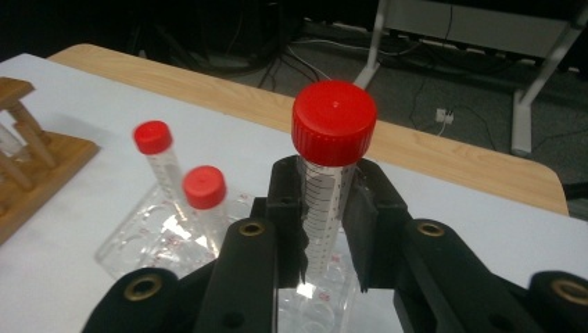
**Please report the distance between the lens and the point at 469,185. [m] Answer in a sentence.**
It's roughly 0.338 m from the lens.

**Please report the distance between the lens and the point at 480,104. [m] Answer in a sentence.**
It's roughly 1.453 m from the lens.

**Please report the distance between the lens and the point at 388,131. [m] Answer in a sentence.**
It's roughly 0.403 m from the lens.

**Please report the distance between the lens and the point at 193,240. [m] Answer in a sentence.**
It's roughly 0.192 m from the lens.

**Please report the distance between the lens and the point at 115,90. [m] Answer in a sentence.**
It's roughly 0.429 m from the lens.

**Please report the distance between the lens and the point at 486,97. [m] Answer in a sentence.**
It's roughly 1.496 m from the lens.

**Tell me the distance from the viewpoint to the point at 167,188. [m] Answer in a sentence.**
It's about 0.204 m away.

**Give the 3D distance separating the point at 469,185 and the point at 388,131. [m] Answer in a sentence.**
It's about 0.118 m.

